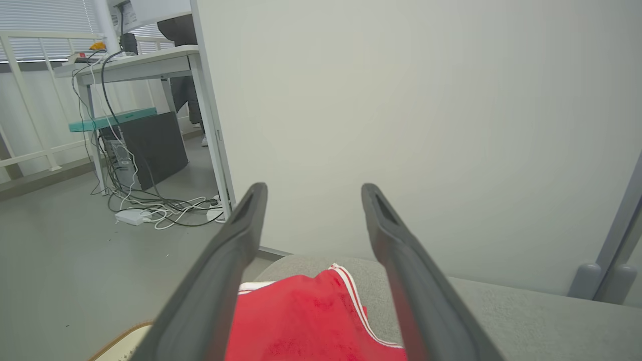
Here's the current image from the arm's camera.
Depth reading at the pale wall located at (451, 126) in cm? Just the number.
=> 51.5
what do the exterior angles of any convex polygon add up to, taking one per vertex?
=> They always add up to 360 degrees.
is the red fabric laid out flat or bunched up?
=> It's bunched up, with a raised peak.
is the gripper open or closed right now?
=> The gripper is open, with a clear gap between its fingers.
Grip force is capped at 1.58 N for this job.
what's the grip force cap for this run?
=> 1.58 N
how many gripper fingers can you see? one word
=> Two
